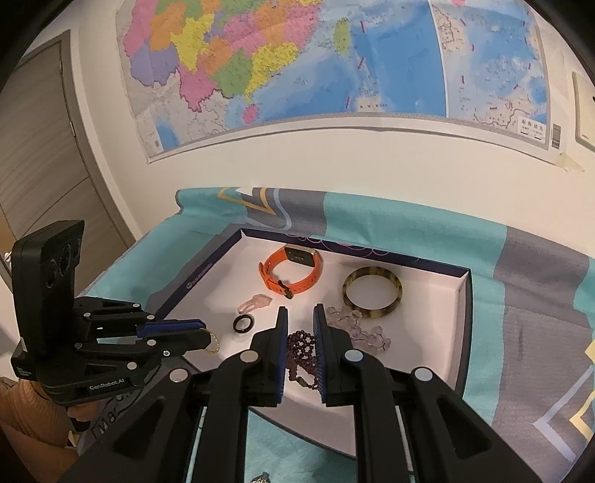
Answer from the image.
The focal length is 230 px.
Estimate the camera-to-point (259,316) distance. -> It's about 9.1 in away.
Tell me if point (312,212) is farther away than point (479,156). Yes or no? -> yes
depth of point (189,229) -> 16.6 in or so.
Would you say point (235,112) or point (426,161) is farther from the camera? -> The farther one is point (235,112).
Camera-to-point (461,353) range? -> That's 5.3 in.
